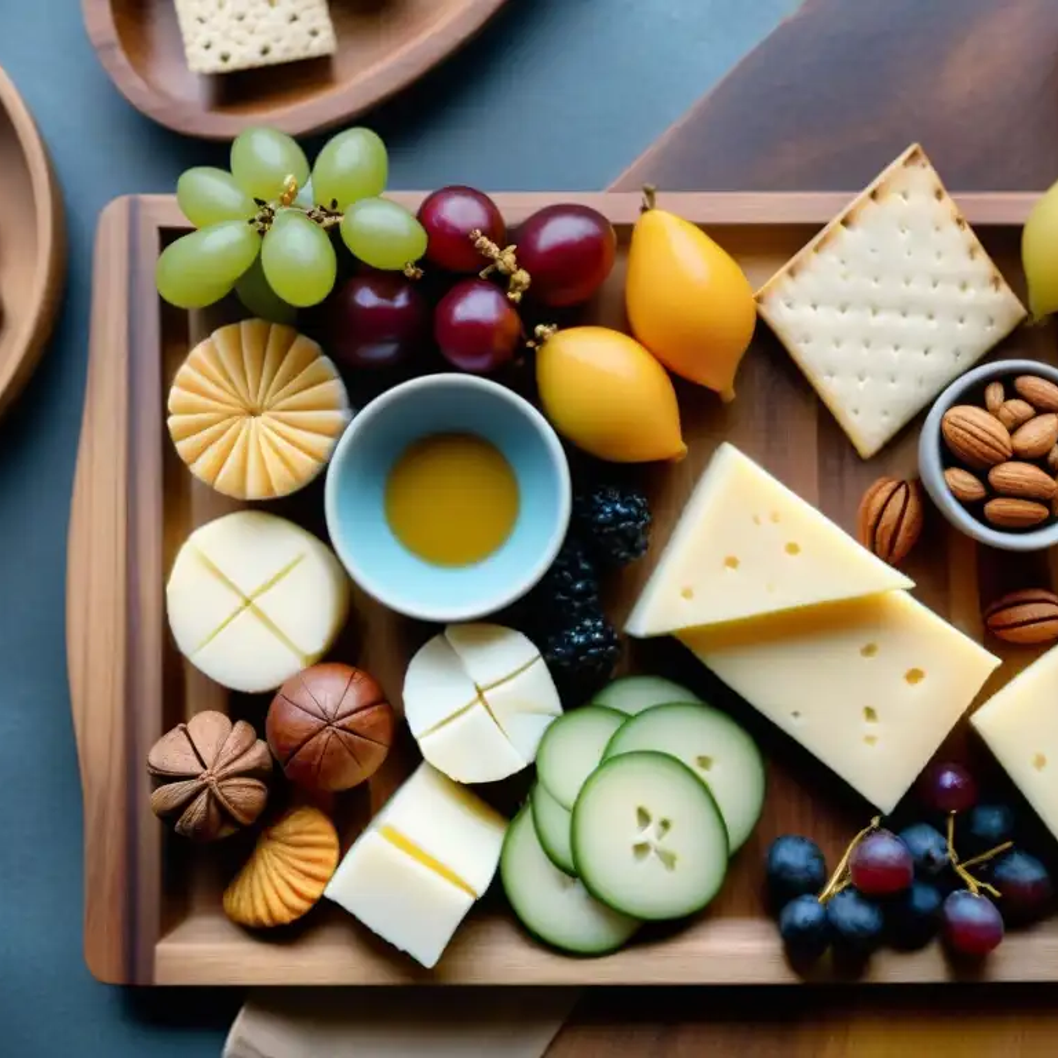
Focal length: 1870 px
Prompt: How much is the width of the hard cheese wedge with holes at column 854, row 682?
Response: 5.7 centimeters

Prompt: What distance separates the bowl of almonds at column 1017, row 455 from the camera?
Response: 57.3 centimeters

Prompt: i wonder if the small blue-rimmed bowl at column 375, row 471 is wider than 20 centimeters
(yes/no)
Response: No

Prompt: Quick one: is the triangular cheese wedge at column 752, row 554 under 9.6 centimeters wide? (yes/no)
Response: Yes

Prompt: I'd like the distance from the camera to the small blue-rimmed bowl at column 375, row 471.
Response: 57.7 centimeters

